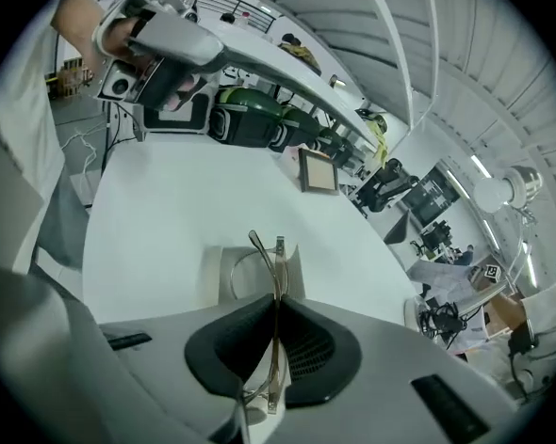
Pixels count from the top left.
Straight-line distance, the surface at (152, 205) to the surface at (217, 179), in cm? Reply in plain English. Going straight from the surface at (152, 205) to the surface at (217, 179) covers 11.5 cm.
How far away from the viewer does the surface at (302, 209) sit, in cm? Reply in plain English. Relative to the camera, the surface at (302, 209) sits at a depth of 28.6 cm.
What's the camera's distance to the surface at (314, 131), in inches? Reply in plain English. Along the camera's viewing axis, the surface at (314, 131) is 28.1 in out.
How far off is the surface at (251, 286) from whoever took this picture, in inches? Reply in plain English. In camera coordinates, the surface at (251, 286) has a depth of 5.9 in.
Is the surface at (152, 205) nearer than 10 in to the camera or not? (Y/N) Y
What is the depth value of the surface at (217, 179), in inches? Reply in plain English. The estimated depth of the surface at (217, 179) from the camera is 9.3 in.
